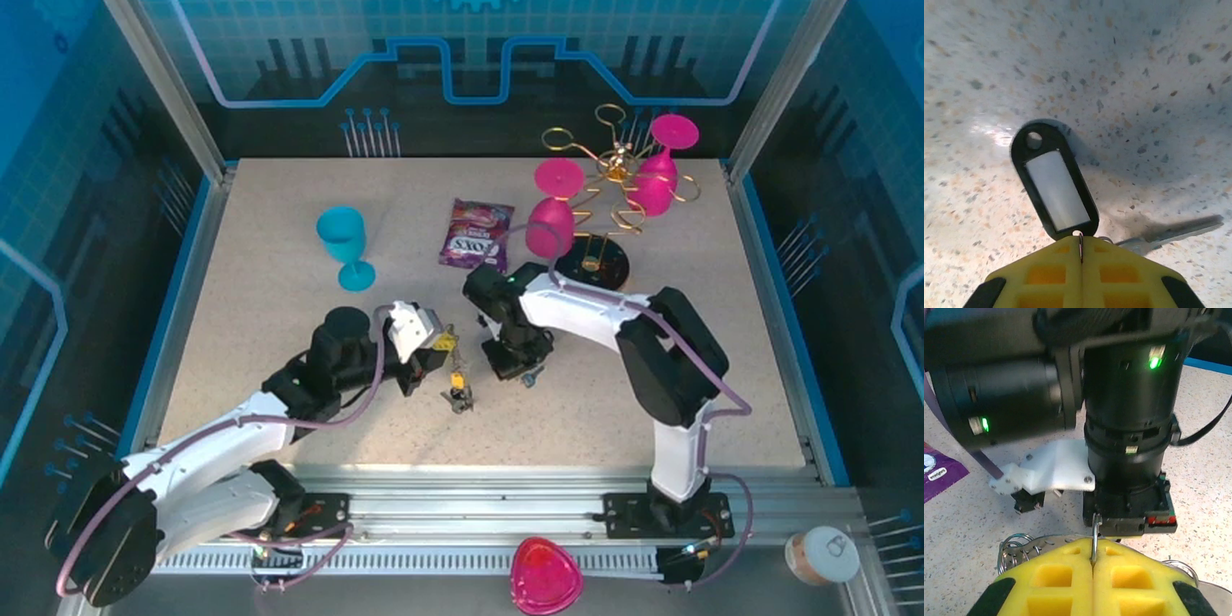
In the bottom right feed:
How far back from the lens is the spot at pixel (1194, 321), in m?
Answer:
0.095 meters
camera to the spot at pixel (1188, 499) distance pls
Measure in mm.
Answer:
316 millimeters
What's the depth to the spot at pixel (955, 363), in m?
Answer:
0.102 meters
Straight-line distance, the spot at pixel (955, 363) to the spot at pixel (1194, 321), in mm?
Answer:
97 millimeters
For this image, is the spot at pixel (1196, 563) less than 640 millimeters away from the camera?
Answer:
yes
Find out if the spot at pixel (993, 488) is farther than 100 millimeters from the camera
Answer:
yes
